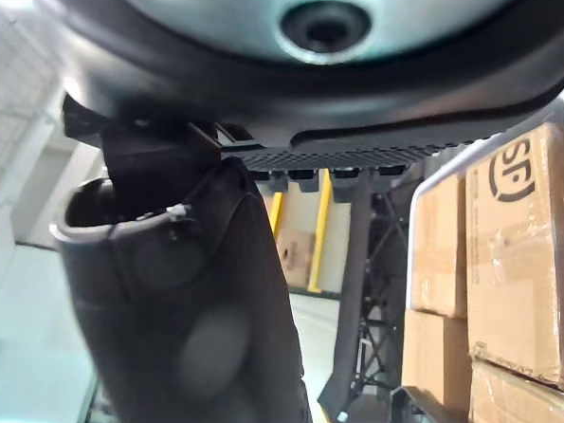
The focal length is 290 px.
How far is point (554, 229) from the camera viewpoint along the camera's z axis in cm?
27.6

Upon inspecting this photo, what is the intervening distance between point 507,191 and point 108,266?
42.7cm

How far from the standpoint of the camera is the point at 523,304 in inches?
11.54

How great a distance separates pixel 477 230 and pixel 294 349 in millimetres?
408

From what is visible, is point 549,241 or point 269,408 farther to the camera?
point 549,241

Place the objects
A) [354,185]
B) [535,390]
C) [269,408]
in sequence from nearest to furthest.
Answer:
[269,408], [354,185], [535,390]

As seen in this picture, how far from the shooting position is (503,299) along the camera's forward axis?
0.321 meters

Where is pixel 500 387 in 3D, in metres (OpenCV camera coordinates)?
(0.240, 0.193, 0.296)

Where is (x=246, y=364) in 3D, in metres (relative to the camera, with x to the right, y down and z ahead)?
(-0.008, 0.035, 0.065)

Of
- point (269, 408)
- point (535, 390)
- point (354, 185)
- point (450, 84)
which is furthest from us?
point (535, 390)

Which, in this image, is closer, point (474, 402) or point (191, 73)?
point (191, 73)

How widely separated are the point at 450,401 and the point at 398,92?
0.479 m

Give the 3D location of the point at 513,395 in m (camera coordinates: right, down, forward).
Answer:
(0.239, 0.190, 0.278)

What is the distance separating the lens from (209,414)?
63mm

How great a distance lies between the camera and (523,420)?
0.259 meters

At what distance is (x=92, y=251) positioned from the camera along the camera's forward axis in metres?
0.048

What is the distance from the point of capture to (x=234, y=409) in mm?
65

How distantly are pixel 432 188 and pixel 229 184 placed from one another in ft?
1.749

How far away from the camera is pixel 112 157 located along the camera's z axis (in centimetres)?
6.0

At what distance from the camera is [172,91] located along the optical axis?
5.1 cm

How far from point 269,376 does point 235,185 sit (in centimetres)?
4.7

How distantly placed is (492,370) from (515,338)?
51mm

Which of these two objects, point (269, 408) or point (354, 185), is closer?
point (269, 408)
